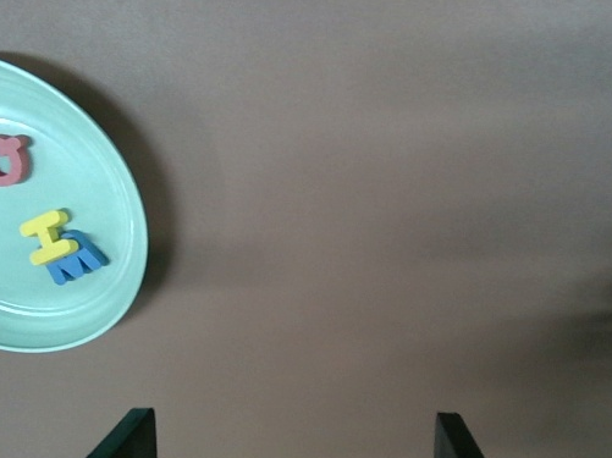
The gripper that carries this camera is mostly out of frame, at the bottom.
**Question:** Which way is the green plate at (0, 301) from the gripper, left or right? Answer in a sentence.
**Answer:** With the gripper as reference, the green plate at (0, 301) sits to the left.

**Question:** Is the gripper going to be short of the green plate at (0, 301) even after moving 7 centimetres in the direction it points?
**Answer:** yes

